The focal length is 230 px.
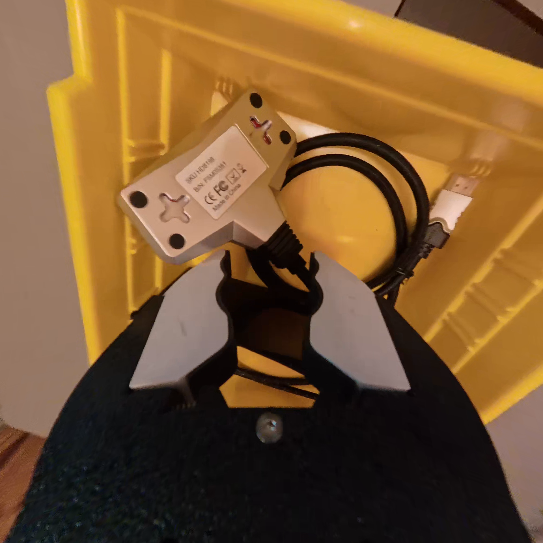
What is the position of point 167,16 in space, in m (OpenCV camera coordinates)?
(-0.034, -0.083, 0.074)

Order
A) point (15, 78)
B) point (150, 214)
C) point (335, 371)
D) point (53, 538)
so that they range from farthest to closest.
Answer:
point (15, 78) → point (150, 214) → point (335, 371) → point (53, 538)

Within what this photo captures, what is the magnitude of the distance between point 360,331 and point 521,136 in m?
0.092

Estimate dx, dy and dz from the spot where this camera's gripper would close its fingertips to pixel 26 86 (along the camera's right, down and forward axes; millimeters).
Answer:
(-170, -118, 15)

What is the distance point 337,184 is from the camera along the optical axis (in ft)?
0.536

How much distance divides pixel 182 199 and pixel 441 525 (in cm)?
11.9

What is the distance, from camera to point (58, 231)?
0.208 m

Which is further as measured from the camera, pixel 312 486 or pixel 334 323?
pixel 334 323

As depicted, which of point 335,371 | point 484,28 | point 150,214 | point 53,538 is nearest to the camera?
point 53,538

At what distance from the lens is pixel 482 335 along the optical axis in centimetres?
12.6

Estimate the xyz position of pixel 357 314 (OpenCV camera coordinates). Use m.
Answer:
(0.031, 0.016, 0.083)

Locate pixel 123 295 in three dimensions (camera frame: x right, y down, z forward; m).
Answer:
(-0.084, 0.014, 0.129)

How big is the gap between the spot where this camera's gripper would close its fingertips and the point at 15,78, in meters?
0.214

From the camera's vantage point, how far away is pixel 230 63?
9.6cm

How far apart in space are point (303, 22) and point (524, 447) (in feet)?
1.590

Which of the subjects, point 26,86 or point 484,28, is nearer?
point 484,28

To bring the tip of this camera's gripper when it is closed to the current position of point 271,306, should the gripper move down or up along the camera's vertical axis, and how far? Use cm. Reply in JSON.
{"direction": "down", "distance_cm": 3.8}

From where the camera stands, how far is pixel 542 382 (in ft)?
0.339

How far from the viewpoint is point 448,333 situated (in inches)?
5.81

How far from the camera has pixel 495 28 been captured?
0.123 metres

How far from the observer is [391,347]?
0.071m

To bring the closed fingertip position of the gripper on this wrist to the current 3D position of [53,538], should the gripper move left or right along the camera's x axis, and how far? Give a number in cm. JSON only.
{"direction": "left", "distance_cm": 3.4}

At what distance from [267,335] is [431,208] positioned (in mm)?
144

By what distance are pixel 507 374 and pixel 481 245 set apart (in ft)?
0.238

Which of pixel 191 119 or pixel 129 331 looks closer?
pixel 129 331

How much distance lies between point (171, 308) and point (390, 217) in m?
0.162

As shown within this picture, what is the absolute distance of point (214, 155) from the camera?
0.339 ft
